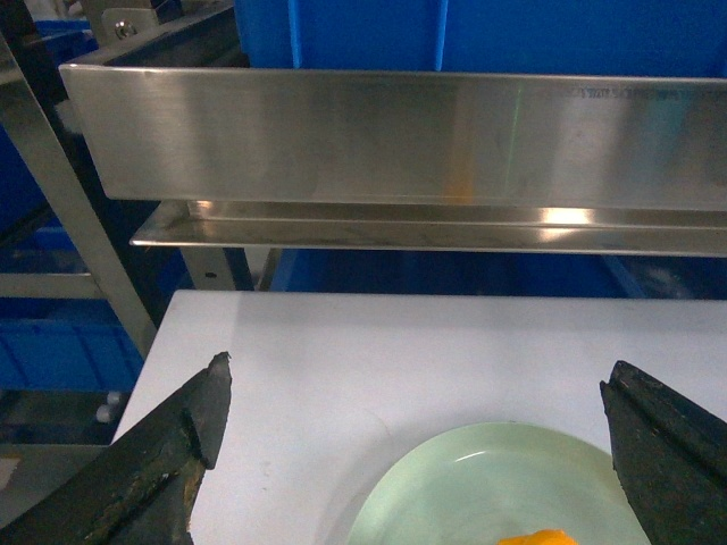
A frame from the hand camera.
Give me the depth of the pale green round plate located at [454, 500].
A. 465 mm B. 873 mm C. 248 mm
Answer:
C.
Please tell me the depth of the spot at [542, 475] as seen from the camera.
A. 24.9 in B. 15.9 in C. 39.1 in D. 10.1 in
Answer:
D.
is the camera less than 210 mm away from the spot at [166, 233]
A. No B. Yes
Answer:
A.
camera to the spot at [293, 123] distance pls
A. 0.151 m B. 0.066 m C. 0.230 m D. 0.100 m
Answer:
C.
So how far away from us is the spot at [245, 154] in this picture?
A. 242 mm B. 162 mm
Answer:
A.
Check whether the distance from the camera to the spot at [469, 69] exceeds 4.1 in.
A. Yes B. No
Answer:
A.
